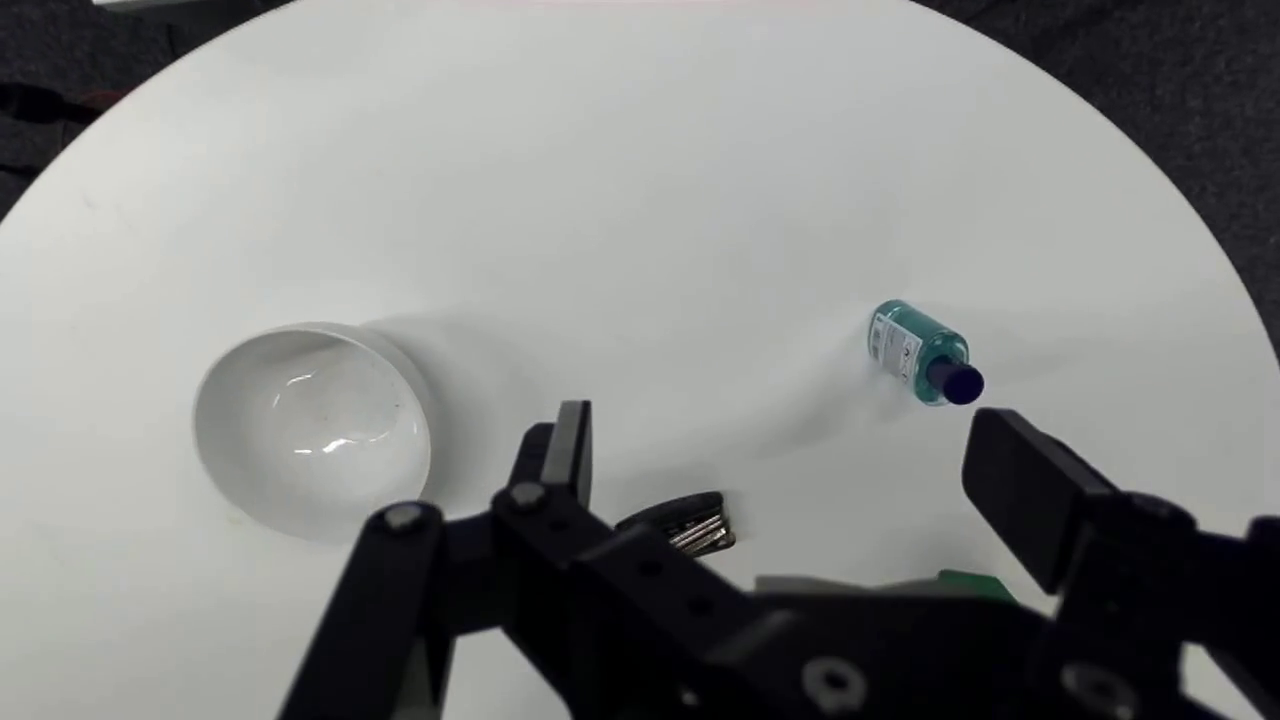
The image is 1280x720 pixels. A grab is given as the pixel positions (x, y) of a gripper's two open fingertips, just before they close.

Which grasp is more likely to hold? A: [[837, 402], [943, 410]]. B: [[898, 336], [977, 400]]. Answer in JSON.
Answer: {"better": "B", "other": "slips"}

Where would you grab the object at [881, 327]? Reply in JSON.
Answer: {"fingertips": [[896, 418], [946, 319]]}

